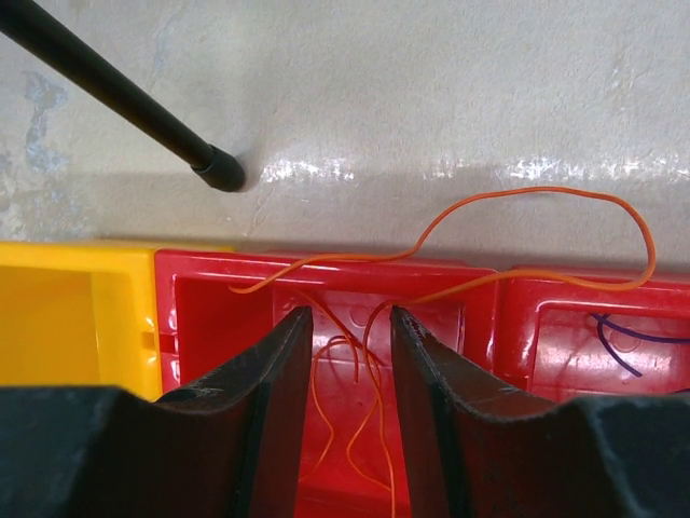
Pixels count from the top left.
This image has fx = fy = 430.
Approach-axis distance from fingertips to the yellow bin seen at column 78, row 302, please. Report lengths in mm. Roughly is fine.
60
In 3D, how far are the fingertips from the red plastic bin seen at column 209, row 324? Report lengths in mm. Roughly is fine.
62
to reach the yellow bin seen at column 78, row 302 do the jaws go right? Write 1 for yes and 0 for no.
0
